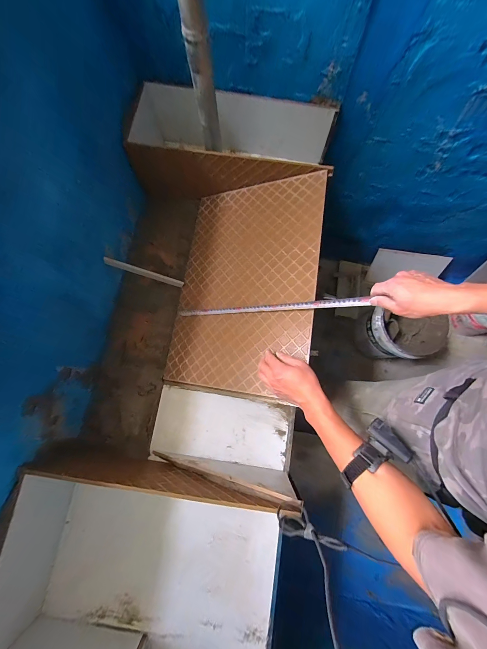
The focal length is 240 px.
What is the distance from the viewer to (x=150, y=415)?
705 mm

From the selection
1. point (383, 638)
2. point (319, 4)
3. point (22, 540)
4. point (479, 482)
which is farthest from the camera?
point (383, 638)

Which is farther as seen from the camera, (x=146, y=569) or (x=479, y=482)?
(x=146, y=569)

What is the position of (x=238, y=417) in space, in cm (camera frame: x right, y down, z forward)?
(-1.1, 26.6, 67.0)

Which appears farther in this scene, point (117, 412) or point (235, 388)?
point (117, 412)

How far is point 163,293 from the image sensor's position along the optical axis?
0.81 meters

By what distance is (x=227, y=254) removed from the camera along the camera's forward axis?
719 mm

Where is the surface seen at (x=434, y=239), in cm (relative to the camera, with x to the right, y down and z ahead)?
(90.1, -38.9, 114.3)

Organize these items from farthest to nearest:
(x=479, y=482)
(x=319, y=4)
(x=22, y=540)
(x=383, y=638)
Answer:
(x=383, y=638), (x=22, y=540), (x=319, y=4), (x=479, y=482)

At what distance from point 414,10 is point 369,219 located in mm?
627

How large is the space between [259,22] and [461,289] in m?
0.74

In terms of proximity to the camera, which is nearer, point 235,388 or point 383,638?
point 235,388

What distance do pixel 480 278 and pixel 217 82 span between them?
1510 millimetres

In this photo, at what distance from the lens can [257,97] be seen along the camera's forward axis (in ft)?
2.36

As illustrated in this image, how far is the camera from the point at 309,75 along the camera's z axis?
2.212 ft

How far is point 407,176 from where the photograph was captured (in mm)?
871

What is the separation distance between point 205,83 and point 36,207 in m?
0.51

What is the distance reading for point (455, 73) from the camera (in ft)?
2.01

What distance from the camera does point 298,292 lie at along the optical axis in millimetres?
589

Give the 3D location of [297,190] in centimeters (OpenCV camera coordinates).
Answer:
(14.8, -35.2, 66.9)

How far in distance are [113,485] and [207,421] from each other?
0.26 meters

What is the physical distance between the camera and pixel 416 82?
0.64m

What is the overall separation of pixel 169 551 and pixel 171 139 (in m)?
1.27
